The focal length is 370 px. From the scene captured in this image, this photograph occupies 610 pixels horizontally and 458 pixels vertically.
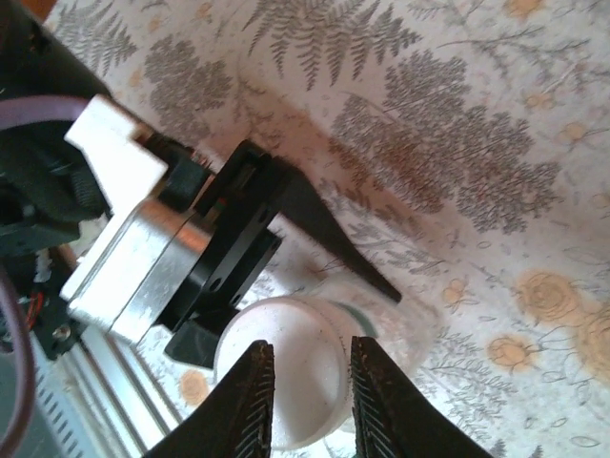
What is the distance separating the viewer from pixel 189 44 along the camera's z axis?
35.4 cm

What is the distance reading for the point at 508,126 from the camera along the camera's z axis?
233 millimetres

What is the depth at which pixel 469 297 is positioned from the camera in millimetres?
230

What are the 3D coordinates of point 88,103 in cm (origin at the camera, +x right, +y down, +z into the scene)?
(-6.6, -3.9, 11.1)

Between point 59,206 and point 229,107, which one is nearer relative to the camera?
point 59,206

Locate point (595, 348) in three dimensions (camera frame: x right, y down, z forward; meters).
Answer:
(0.158, 0.064, 0.201)

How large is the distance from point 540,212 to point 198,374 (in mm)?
274

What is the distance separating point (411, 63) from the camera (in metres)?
0.263

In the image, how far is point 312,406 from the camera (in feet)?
0.300

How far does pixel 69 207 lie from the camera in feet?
0.556

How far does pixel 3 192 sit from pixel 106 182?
0.123m

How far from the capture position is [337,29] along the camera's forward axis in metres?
0.291

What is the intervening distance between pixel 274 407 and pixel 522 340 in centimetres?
18.2

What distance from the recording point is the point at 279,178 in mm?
164

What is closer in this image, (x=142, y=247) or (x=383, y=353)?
(x=383, y=353)

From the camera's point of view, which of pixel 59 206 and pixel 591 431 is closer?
pixel 59 206

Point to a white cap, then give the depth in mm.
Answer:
(287, 383), 94 mm

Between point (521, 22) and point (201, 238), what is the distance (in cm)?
25.3
